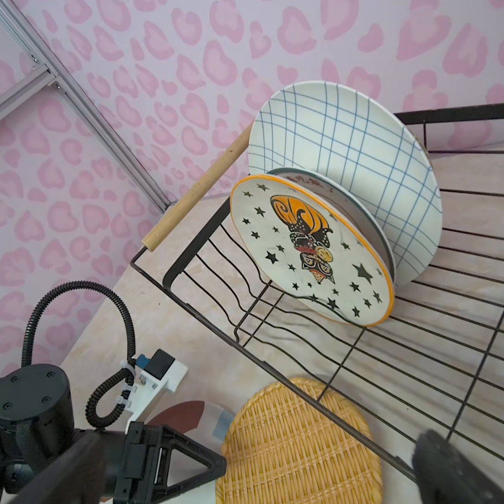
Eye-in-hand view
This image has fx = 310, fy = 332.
From the camera's view, is it false that the light wooden bar handle is to the right of the gripper? -> Yes.
To make more packing room between the gripper and the light wooden bar handle, which direction should the light wooden bar handle be pushed, as seen from the camera, right or left? -> Left.
